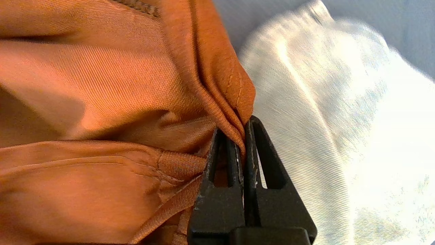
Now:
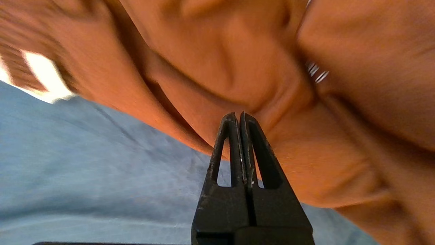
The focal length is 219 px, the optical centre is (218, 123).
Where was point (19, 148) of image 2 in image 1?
out of view
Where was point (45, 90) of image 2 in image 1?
out of view
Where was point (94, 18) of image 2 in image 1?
out of view
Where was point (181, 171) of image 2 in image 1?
out of view
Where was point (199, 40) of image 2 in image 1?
out of view
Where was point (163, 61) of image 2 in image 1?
out of view
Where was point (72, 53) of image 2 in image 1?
out of view
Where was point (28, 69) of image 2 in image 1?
out of view
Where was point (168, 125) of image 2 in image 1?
out of view
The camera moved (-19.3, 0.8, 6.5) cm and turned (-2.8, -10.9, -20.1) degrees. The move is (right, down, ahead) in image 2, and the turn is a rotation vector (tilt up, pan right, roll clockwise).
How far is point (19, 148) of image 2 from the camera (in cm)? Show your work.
In image 1: out of view, so can't triangulate
Depth by eye ≈ 17.1 cm
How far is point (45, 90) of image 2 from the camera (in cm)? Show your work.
In image 1: out of view, so can't triangulate
Depth by eye ≈ 14.6 cm
